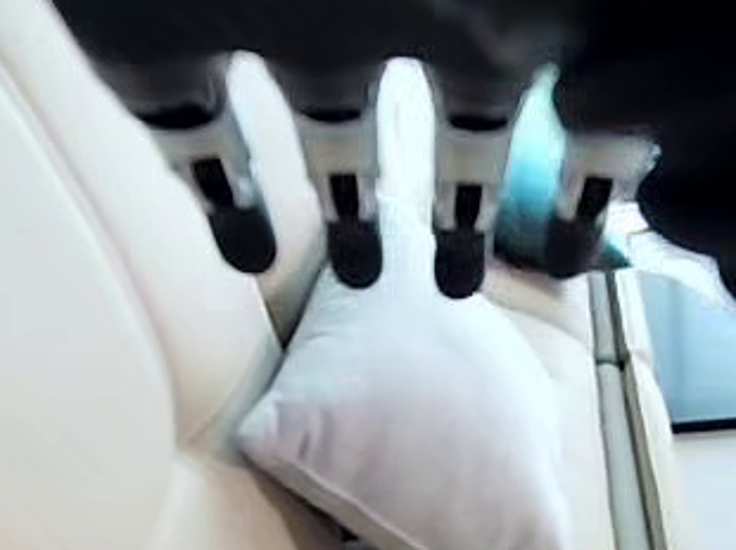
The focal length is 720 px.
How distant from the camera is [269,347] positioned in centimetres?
55.7

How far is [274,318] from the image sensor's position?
22.95 inches

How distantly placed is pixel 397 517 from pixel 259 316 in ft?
0.614

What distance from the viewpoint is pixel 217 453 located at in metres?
0.468

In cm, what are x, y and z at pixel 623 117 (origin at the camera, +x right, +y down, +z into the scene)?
(1.9, -1.2, 5.6)

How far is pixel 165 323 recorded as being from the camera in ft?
1.403

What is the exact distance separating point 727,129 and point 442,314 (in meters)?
0.604

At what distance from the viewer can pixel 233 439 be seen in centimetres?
49.0

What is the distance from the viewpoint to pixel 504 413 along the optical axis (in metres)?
0.628

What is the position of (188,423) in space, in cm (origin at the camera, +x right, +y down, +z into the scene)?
(-10.9, 9.1, 43.9)

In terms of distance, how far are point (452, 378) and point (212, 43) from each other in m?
0.554

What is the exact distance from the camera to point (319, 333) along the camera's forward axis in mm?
576

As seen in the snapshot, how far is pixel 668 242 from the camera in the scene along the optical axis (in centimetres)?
6.1

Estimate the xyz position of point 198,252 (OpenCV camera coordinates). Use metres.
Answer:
(-0.108, -0.011, 0.483)

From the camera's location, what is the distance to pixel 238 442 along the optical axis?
48.9 centimetres
